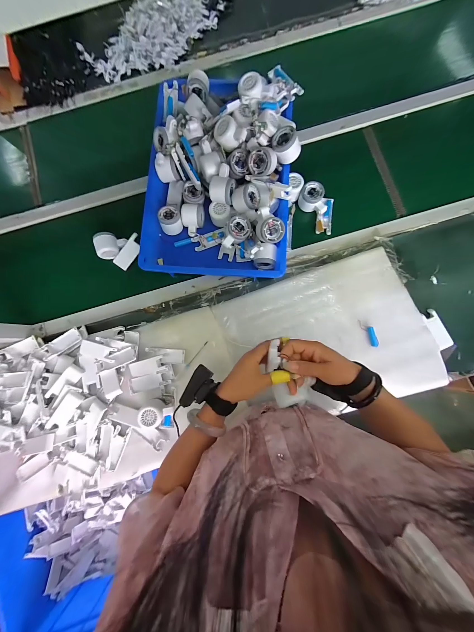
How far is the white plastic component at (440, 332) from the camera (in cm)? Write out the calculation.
Opposite edges: (427, 309), (448, 348)
Physical size ≈ 11.3 cm
Size in pixels = √((448 − 427)² + (348 − 309)²) = 44 px
Focal length ≈ 220 px
Depth = focal length × physical size / size in pixels = 220 × 11.3 / 44 = 56.5 cm
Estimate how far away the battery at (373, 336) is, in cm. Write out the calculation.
Opposite edges: (368, 326), (376, 347)
Physical size ≈ 5.6 cm
Size in pixels = √((376 − 368)² + (347 − 326)²) = 22 px
Depth = focal length × physical size / size in pixels = 220 × 5.6 / 22 = 56.0 cm
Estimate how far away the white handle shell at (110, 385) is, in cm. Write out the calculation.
Opposite edges: (103, 370), (111, 401)
Physical size ≈ 8.1 cm
Size in pixels = √((111 − 103)² + (401 − 370)²) = 32 px
Depth = focal length × physical size / size in pixels = 220 × 8.1 / 32 = 55.7 cm
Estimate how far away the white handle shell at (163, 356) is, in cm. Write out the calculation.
Opposite edges: (145, 352), (184, 355)
Physical size ≈ 10.4 cm
Size in pixels = √((184 − 145)² + (355 − 352)²) = 39 px
Depth = focal length × physical size / size in pixels = 220 × 10.4 / 39 = 58.7 cm
